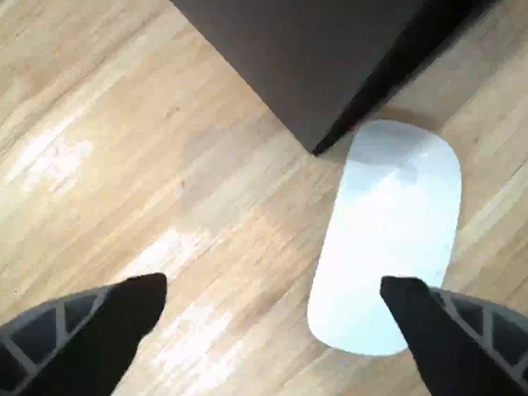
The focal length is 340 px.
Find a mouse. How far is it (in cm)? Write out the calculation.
Pixel: (387, 236)
Edge pixels: (358, 354), (420, 128)
Span in pixels = sqrt((420 - 358)**2 + (354 - 128)**2) = 234 px
True span ~ 11.1 cm
Depth = focal length * true span / span in pixels = 340 * 11.1 / 234 = 16.1 cm
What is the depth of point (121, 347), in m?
0.09
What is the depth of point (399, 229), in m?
0.15
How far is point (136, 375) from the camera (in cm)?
16.3
